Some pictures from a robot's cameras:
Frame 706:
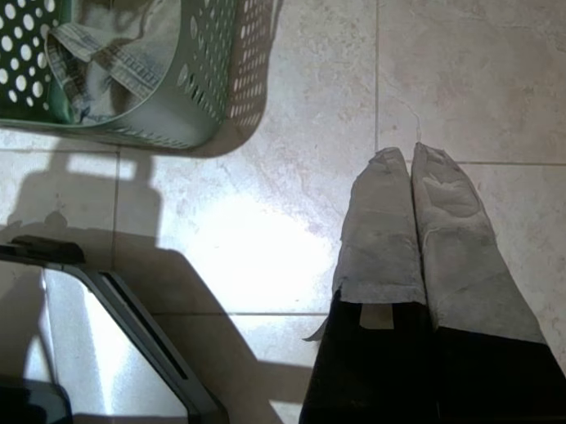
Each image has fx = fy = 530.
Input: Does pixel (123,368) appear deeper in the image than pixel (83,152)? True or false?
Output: false
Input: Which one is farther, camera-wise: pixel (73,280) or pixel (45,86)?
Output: pixel (45,86)
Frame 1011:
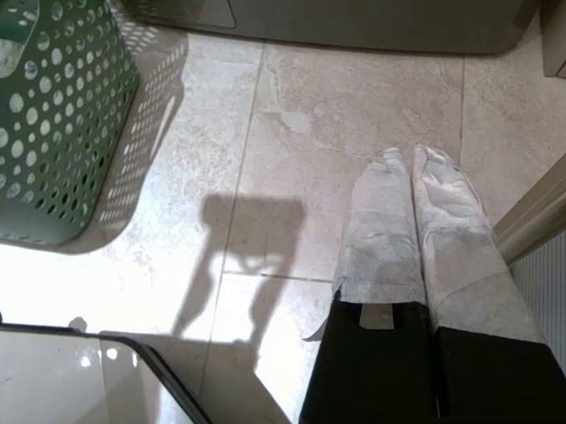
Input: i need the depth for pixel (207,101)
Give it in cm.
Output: 81.5 cm
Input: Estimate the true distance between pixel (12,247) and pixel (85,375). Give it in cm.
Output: 37.0 cm
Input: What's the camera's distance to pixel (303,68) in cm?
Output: 81.2 cm
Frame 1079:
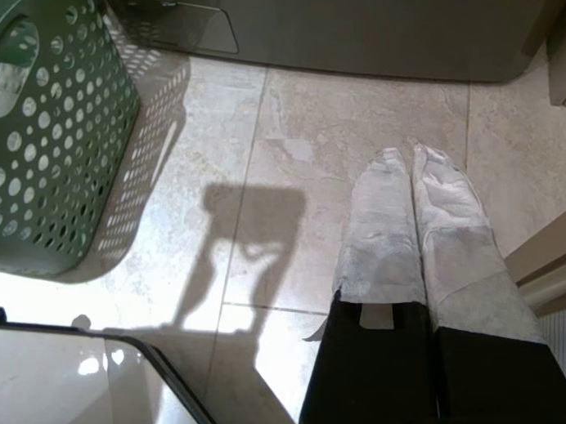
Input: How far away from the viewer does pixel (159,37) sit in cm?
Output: 80.0 cm
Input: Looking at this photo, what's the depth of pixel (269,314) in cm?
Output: 71.9 cm
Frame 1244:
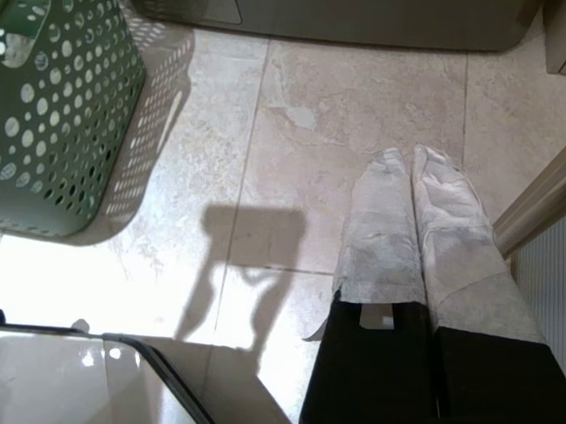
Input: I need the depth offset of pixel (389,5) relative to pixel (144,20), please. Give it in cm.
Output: -17.1 cm
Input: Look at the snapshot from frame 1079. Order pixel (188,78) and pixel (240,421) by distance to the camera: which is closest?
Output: pixel (240,421)
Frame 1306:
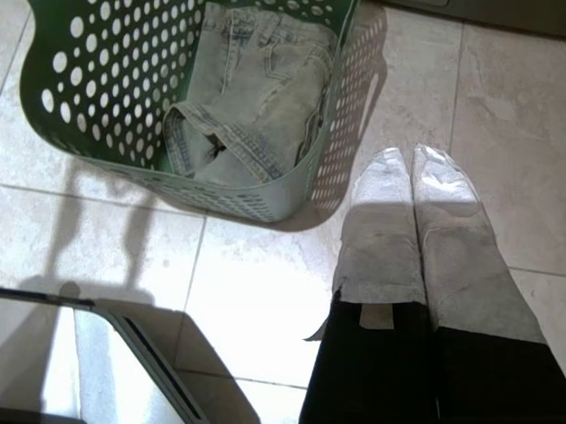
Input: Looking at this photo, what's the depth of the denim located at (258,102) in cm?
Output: 66.1 cm
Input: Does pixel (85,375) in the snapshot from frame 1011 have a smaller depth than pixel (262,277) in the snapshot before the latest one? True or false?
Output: true
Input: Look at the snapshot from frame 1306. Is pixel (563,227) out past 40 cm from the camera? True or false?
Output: true
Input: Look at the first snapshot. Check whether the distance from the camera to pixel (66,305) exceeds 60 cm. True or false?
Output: false
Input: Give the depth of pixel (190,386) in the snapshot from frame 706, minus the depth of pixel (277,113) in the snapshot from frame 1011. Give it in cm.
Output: -33.0 cm
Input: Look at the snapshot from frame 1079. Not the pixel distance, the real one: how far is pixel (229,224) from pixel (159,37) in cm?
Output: 29.7 cm
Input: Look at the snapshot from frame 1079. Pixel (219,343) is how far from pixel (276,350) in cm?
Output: 7.5 cm
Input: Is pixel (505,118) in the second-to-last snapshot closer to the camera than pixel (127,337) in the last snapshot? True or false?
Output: false
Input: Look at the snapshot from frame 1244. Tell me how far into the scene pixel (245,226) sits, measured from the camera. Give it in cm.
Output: 75.7 cm
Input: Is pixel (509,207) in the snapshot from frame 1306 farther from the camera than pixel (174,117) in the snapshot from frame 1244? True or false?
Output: false
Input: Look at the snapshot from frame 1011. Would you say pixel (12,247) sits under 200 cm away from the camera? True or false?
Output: true
